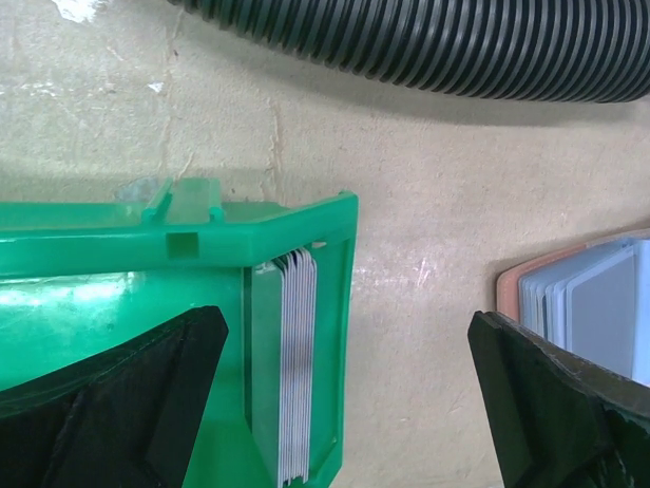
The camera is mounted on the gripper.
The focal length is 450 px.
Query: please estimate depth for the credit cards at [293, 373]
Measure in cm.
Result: 15.4 centimeters.
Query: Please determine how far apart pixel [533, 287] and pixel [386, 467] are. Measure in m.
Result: 0.125 meters.
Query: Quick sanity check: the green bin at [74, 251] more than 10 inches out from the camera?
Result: No.
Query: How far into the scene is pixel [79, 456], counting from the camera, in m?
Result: 0.080 meters.
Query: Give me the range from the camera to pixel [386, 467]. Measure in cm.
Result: 24.2 centimeters.
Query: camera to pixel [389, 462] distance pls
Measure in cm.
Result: 24.2 centimeters.
